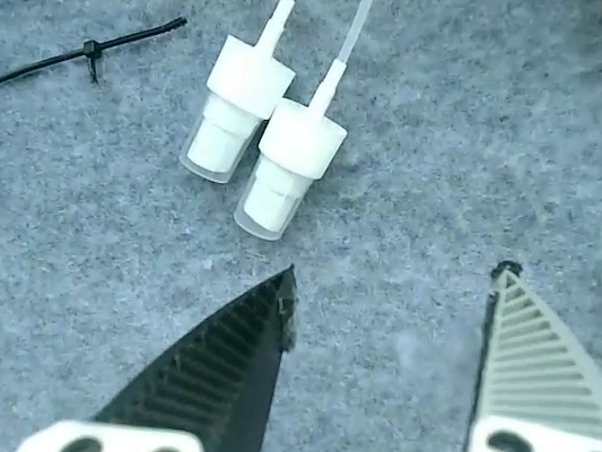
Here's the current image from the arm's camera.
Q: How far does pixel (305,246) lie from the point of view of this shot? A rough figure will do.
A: 17 cm
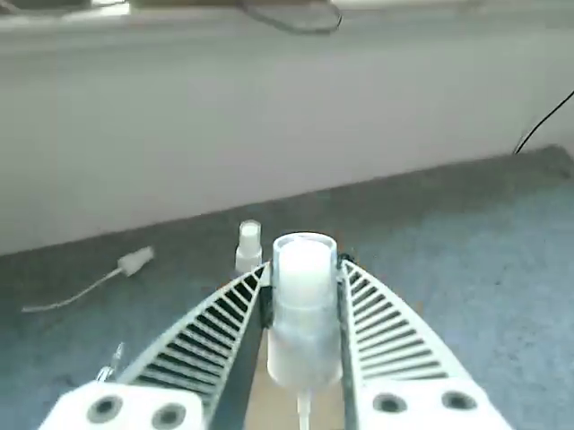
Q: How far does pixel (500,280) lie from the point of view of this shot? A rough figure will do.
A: 49 cm
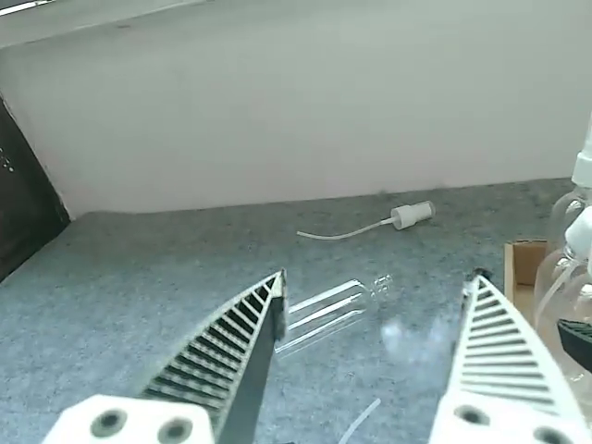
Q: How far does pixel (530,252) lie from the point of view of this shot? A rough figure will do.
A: 32 cm
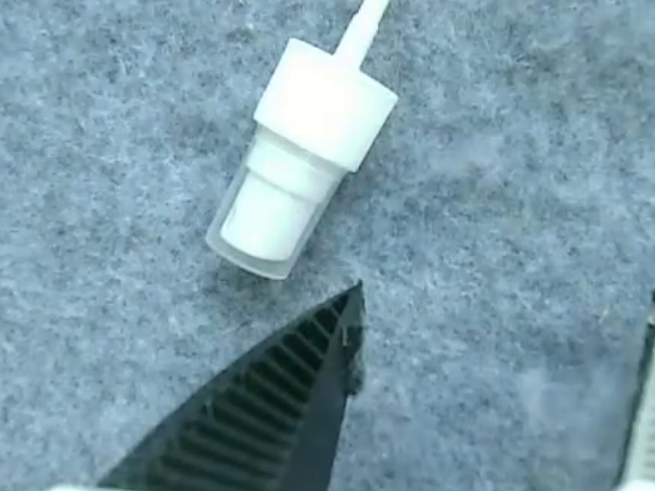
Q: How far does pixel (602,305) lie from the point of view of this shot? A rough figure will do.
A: 12 cm
